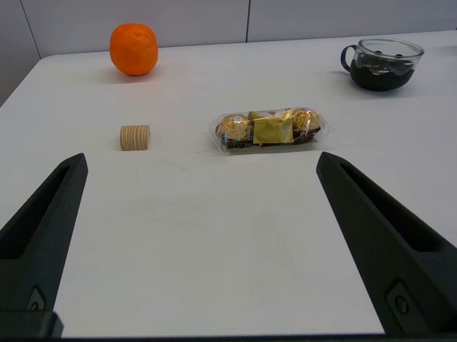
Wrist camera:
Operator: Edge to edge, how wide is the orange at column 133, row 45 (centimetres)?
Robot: Approximately 7.1 centimetres
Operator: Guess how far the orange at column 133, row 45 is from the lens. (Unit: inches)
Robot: Approximately 17.4 inches
